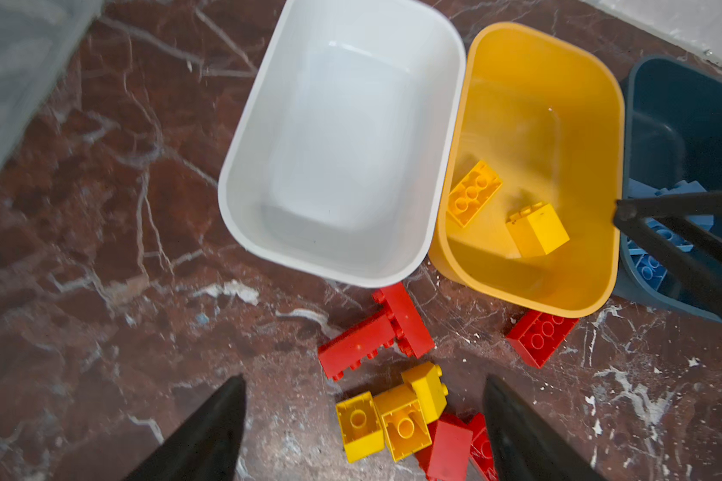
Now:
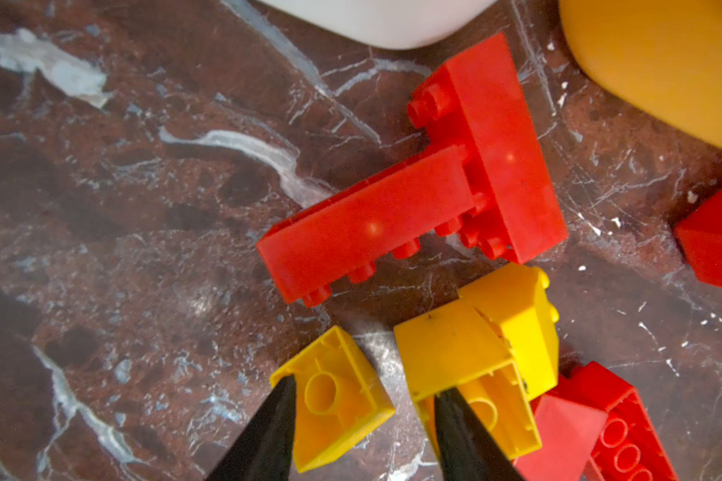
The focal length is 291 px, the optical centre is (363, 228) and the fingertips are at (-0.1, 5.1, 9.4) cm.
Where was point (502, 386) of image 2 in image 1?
[413, 413]
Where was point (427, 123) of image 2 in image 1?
[378, 301]
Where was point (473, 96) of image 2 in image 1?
[390, 296]
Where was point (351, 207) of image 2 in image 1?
[349, 339]
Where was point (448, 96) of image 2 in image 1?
[382, 296]
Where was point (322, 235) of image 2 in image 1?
[340, 351]
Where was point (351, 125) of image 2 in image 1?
[349, 302]
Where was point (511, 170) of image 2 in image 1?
[407, 321]
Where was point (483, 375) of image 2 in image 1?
[406, 409]
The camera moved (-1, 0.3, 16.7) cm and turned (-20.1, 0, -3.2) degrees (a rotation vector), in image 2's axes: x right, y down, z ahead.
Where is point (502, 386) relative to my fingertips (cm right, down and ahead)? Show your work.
Same point in image 1: (413, 413)
Lens distortion: small
Without the rotation = (413, 413) rotated by (20.1, 0, 3.2) degrees = (400, 294)
Disparity in x = 400 - 502 = -102 px
Pixels from centre = 400 - 363 = 37 px
Depth = (focal length · move right - pixels from centre · move ahead) / disparity = (291 · (-1) - 37 · 16.7) / (-102) = (-291 - 617.9) / (-102) = -908.9 / (-102) = 8.9 cm
Right of the camera ≈ 4.3 cm
Down from the camera ≈ 4.6 cm
Offset = (right, down, depth) - fingertips = (4.3, 4.6, 8.9) - (-0.1, 5.1, 9.4) = (4.4, -0.5, -0.5) cm
Would closing now pinch that exact spot? maybe
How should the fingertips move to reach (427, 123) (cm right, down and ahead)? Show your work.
Same point in image 1: (378, 301)
Lens distortion: small, but non-square pixels can throw off triangulation
Estimated depth ≈ 10.5 cm
Right of the camera ≈ 2.3 cm
Down from the camera ≈ -3.5 cm
Offset = (right, down, depth) - fingertips = (2.3, -3.5, 10.5) - (-0.1, 5.1, 9.4) = (2.4, -8.6, 1.1) cm
Would closing now pinch that exact spot? no
